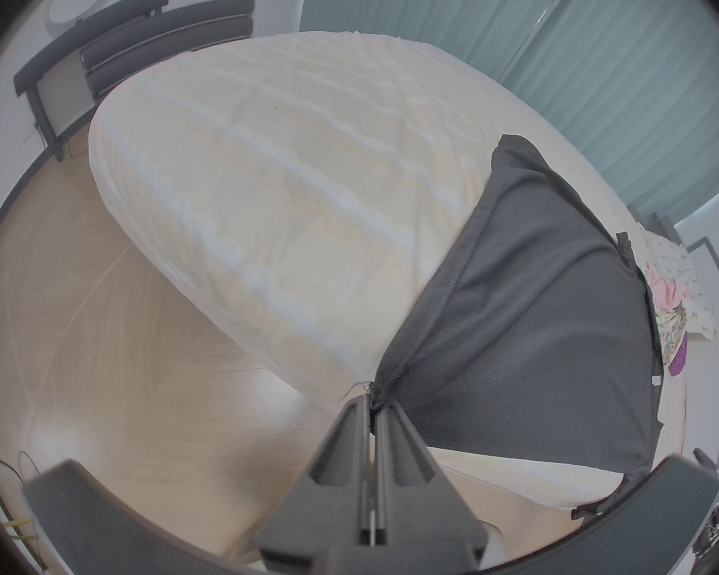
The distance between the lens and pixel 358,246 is 13 centimeters.
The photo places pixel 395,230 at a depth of 14 centimeters.
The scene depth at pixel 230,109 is 16 centimeters.
